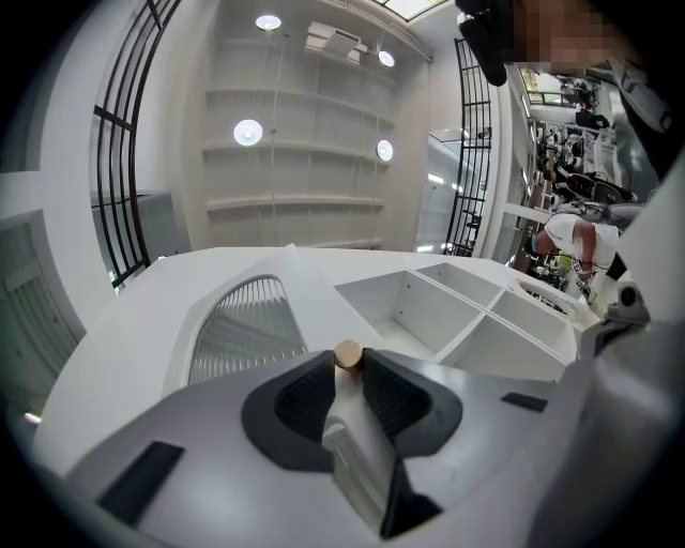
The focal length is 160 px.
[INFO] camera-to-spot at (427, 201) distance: 4.82 metres.
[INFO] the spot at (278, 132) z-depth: 2.92 metres.
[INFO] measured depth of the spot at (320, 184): 4.15 metres.
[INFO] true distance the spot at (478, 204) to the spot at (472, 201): 0.22 metres.
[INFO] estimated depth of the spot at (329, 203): 4.48 metres.
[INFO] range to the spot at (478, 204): 3.63 metres.
